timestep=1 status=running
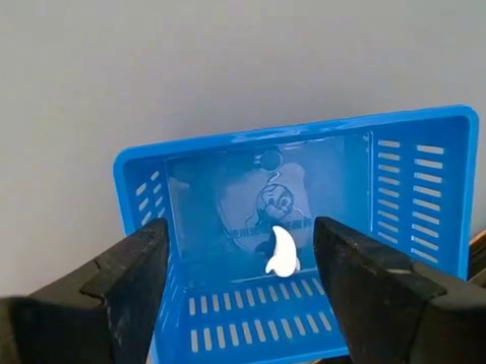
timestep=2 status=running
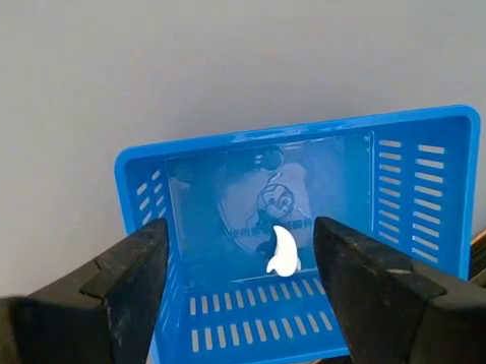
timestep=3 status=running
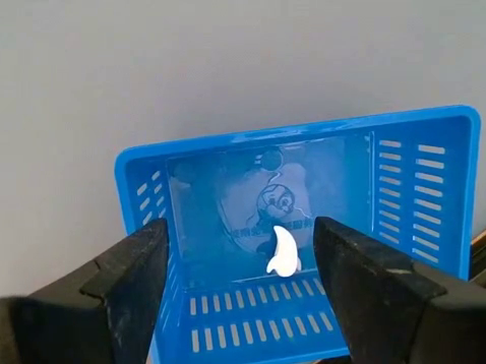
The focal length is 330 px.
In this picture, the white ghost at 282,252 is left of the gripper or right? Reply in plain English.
Relative to the gripper, the white ghost at 282,252 is on the right.
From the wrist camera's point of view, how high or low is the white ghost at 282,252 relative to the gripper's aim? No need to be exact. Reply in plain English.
In the gripper's frame, the white ghost at 282,252 sits relative to its pointing line, up or down, at 5 centimeters down.
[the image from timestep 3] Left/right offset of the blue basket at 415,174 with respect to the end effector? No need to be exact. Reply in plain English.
The left/right gap between the gripper fingers and the blue basket at 415,174 measures 10 centimeters right.
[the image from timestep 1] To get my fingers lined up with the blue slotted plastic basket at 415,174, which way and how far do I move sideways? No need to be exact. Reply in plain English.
The TCP must translate sideways to align with the blue slotted plastic basket at 415,174, by 10 centimeters right.
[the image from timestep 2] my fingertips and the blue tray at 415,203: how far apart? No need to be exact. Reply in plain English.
Measured from the fingertips, the blue tray at 415,203 is 12 centimeters away.
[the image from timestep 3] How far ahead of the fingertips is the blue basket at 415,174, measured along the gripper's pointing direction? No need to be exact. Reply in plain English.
Moving straight along its axis, the tool tip reaches the level of the blue basket at 415,174 after 6 centimeters.
